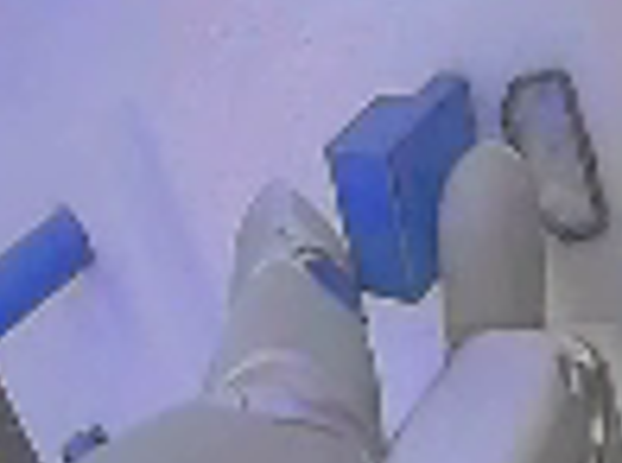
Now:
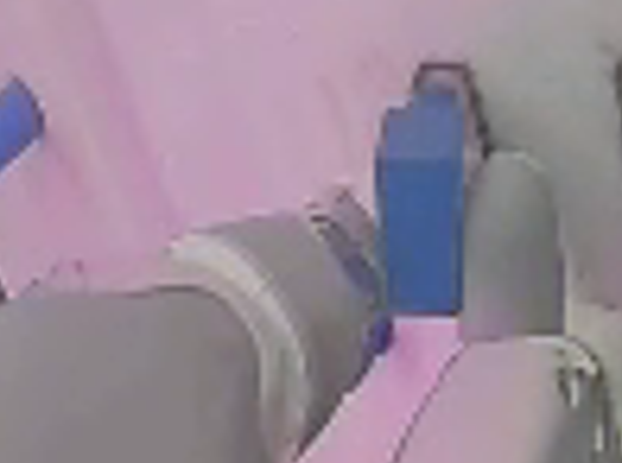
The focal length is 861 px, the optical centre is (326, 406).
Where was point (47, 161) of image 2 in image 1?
[91, 291]
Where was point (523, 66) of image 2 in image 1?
out of view
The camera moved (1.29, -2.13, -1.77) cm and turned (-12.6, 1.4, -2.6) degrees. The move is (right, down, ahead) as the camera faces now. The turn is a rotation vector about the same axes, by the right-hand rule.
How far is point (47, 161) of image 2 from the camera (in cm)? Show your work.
In image 1: (91, 291)
Lens distortion: too large to triangulate
Estimated depth: about 24.7 cm
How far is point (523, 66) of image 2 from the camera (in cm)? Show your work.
In image 1: out of view, so can't triangulate
Estimated depth: about 12.2 cm
